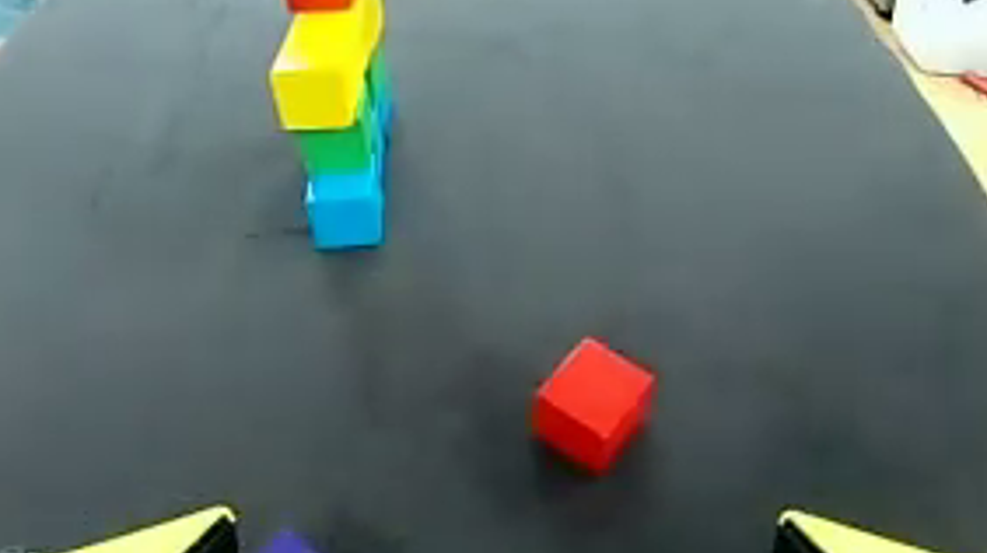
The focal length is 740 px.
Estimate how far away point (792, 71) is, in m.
0.428
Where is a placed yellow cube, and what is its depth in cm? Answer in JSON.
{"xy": [316, 78], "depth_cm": 28.5}
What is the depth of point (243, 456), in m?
0.266
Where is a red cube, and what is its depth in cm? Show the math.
Pixel: (596, 397)
Edges: (559, 449), (624, 362)
Size in the image = √((624 - 559)² + (449 - 362)²) = 109 px
Physical size ≈ 3.8 cm
Depth = focal length · physical size / size in the image = 740 · 3.8 / 109 = 25.8 cm
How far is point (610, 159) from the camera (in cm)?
37.4
